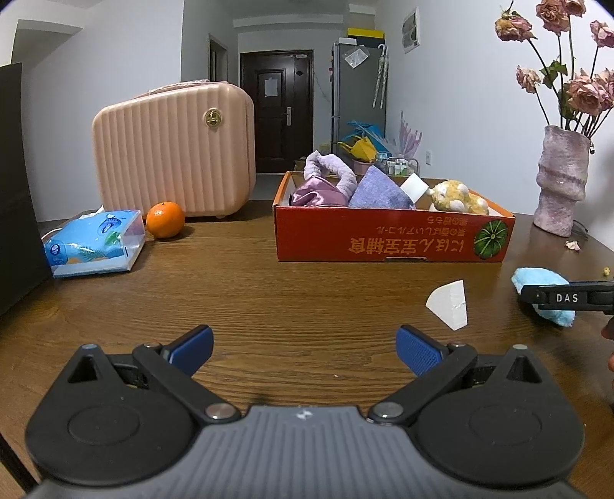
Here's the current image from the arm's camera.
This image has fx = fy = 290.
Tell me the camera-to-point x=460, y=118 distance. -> About 1.22m
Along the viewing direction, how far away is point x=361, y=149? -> About 2.46m
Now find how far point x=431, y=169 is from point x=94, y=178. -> About 3.24m
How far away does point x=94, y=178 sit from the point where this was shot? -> About 2.44m
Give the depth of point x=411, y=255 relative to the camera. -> About 0.34m
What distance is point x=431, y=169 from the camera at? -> About 1.67m
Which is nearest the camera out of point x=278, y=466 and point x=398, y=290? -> Point x=278, y=466
